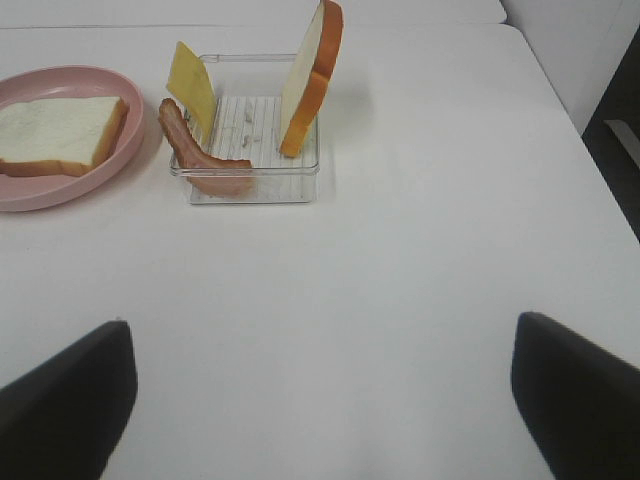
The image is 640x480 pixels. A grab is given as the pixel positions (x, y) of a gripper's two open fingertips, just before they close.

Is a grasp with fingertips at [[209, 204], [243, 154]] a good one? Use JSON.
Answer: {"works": true}

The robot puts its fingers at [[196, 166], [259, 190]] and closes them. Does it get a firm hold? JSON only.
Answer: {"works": false, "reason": "too_narrow"}

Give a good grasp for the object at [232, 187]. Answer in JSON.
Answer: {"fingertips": [[226, 206], [253, 154]]}

